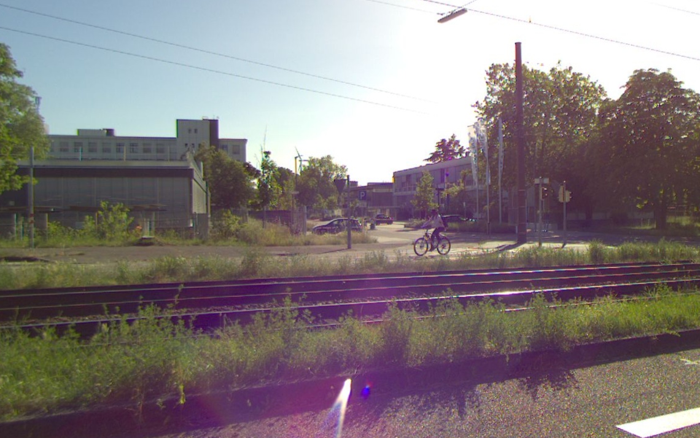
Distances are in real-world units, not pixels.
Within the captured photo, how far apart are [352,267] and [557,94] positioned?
5495 cm

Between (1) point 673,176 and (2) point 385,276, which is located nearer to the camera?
(2) point 385,276

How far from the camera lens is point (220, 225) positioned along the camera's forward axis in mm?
28353

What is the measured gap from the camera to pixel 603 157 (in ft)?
152

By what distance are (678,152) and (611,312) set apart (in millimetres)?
44352

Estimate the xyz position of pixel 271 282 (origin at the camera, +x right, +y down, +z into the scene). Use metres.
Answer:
(-1.44, 1.15, 11.79)

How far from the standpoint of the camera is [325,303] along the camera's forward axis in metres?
8.92

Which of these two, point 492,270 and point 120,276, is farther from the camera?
point 492,270

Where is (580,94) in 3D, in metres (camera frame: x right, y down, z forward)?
(24.13, -12.50, 60.62)

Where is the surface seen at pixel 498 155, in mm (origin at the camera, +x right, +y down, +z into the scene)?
(13479, -5491, 53369)

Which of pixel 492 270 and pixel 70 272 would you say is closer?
pixel 70 272

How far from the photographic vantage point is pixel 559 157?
59075 millimetres

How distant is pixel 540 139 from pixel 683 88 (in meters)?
16.6

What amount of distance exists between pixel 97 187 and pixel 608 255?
124 feet

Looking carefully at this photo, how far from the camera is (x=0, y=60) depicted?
78.9ft

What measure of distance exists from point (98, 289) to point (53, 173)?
3758cm

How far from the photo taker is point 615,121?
156 feet

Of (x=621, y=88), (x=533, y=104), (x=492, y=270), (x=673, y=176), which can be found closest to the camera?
(x=492, y=270)

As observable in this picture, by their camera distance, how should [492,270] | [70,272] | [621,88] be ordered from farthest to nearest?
[621,88] > [492,270] > [70,272]

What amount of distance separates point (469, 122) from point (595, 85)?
1475 cm

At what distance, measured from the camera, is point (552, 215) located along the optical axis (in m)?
53.5

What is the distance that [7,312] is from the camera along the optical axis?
8.84 m

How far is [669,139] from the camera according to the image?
42179 mm
